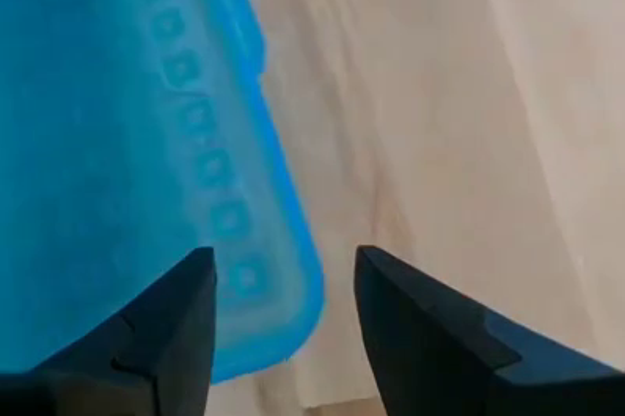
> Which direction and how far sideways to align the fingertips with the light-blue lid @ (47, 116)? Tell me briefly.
My estimate is 7.9 centimeters left.
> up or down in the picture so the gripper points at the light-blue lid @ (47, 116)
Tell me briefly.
Direction: up.
